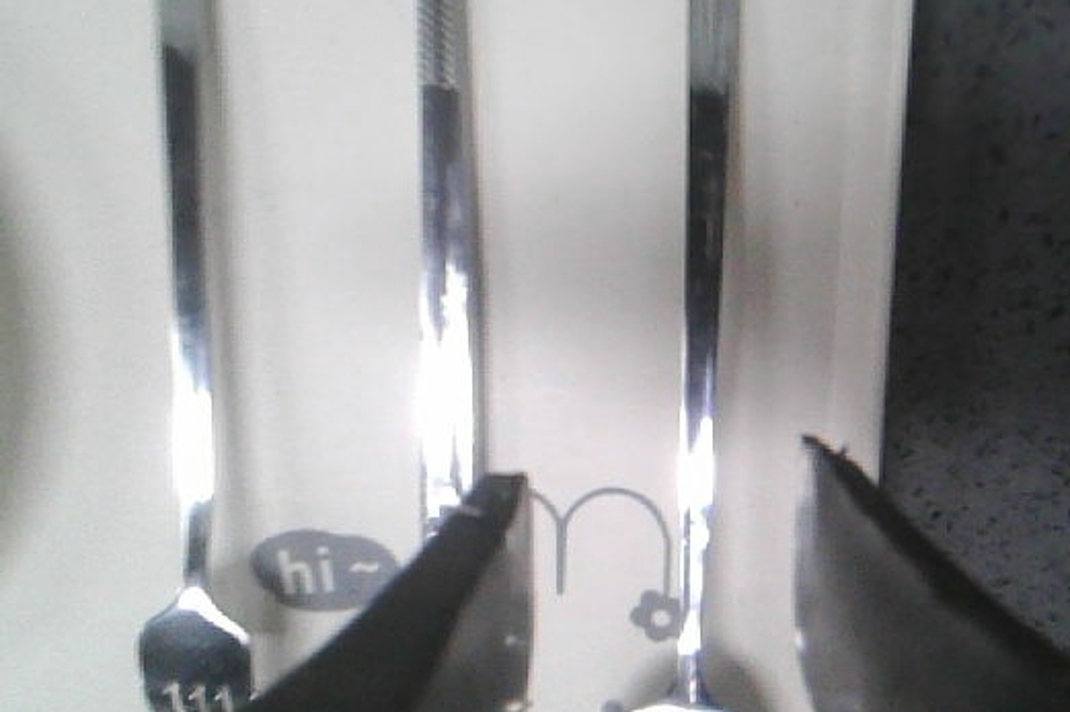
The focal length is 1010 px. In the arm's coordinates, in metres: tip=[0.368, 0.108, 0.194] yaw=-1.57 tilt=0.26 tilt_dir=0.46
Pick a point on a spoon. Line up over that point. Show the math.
Spoon: pixel (703, 314)
Where the gripper would land: (721, 372)
Gap right in the image ≈ -0.004 m
Gap up in the image ≈ 0.012 m
Image right, in the arm's axes = (cos(yaw), sin(yaw)) = (cos(-1.57), sin(-1.57)) = (0.001, -1.000)
Image up, in the arm's axes = (-sin(yaw), cos(yaw)) = (1.000, 0.001)
Move = gap right * image right + gap up * image up = -0.004 * (0.001, -1.000) + 0.012 * (1.000, 0.001) = (0.012, 0.004) m
Target = tip + move = (0.368, 0.108) + (0.012, 0.004) = (0.380, 0.112) m
Distance to move = sqrt(0.012^2 + 0.004^2) = 0.013 m
Lined up before moving (within 0.02 m)? 0.013 < 0.02, so yes
